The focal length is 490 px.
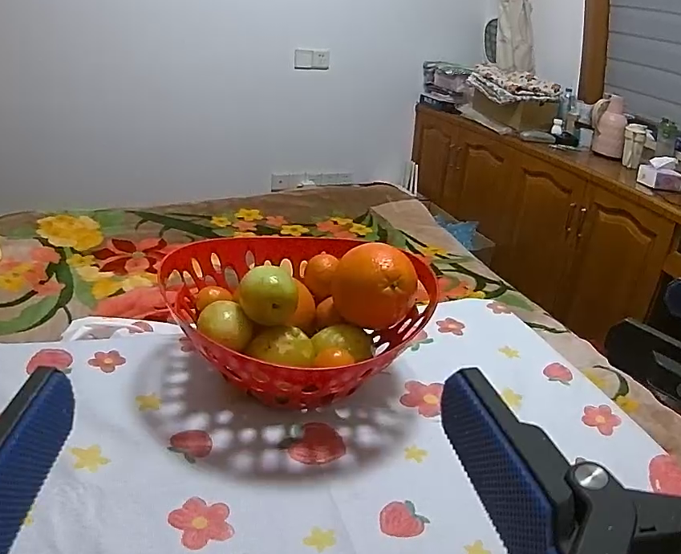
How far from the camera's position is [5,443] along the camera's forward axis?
0.077 meters

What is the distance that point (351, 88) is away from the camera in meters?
2.273

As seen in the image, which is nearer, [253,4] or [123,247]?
[123,247]

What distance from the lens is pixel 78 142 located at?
1.890 m

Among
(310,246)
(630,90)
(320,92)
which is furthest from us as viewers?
(320,92)

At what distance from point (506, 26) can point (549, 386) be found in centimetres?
206.5

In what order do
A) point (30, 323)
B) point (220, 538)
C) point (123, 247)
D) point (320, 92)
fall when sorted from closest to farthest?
point (220, 538)
point (30, 323)
point (123, 247)
point (320, 92)

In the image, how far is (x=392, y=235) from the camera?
4.777 feet

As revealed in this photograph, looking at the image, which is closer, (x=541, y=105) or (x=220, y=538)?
(x=220, y=538)

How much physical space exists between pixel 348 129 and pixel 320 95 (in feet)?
0.768

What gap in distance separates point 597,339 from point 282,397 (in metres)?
1.499

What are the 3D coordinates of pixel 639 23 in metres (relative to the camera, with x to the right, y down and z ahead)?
(1.297, -0.984, 1.572)

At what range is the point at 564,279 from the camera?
1674 millimetres

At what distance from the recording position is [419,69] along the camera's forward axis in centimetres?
235.3

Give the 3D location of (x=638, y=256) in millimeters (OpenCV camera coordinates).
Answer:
(946, -42, 1347)

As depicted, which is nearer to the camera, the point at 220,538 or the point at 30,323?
the point at 220,538

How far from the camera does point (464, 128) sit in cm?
210.3

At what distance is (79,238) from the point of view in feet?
4.010

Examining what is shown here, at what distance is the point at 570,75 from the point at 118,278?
6.567 ft

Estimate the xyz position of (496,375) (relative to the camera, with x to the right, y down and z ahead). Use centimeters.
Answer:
(16.3, 10.3, 49.0)

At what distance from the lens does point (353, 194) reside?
1.696 m

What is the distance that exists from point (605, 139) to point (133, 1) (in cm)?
199.2

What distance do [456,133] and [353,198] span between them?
0.801 metres
